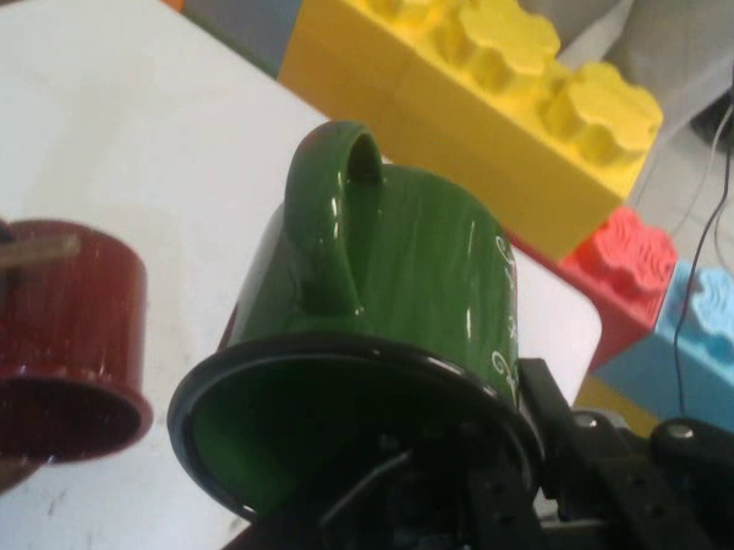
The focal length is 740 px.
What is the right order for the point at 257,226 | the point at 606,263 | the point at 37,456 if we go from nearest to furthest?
the point at 37,456
the point at 257,226
the point at 606,263

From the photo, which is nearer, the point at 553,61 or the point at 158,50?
the point at 158,50

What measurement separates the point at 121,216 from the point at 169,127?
8.8cm

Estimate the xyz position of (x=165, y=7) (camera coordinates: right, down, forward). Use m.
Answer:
(-0.164, -0.219, 0.614)

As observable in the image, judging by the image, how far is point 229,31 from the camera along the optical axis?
3.199ft

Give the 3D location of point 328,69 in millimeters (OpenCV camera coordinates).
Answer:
(-49, -262, 944)

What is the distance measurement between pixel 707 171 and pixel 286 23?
1269 millimetres

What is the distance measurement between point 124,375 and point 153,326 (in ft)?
0.487

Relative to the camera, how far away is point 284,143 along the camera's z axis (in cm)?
58.3

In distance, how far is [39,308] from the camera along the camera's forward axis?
0.320 meters

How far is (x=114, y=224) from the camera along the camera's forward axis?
1.633ft

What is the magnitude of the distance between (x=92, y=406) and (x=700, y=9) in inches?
33.25

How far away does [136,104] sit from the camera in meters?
0.553

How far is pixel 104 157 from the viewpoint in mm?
521

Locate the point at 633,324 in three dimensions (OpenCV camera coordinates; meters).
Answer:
(0.401, 0.075, 1.117)

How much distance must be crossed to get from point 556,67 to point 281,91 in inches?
17.32

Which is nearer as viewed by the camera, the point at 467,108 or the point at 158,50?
the point at 158,50

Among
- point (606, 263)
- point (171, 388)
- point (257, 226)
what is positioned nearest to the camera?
point (171, 388)

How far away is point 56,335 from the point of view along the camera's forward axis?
31.4 centimetres

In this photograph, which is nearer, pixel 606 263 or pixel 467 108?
pixel 467 108

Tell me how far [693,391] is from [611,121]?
0.571m

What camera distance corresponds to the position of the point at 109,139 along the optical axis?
529mm

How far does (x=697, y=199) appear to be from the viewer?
1748 millimetres
